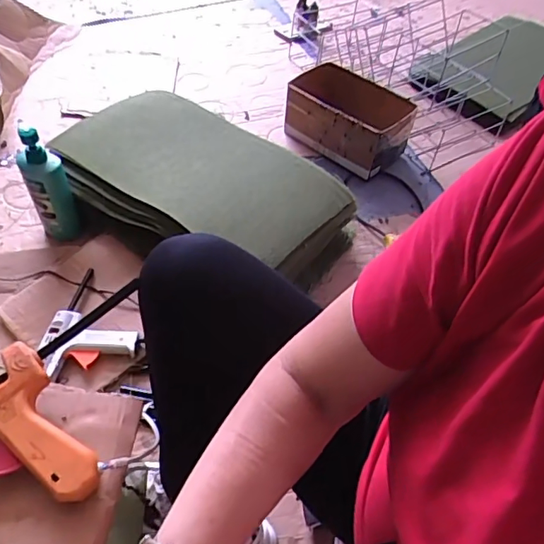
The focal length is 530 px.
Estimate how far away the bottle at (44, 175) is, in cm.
102.2
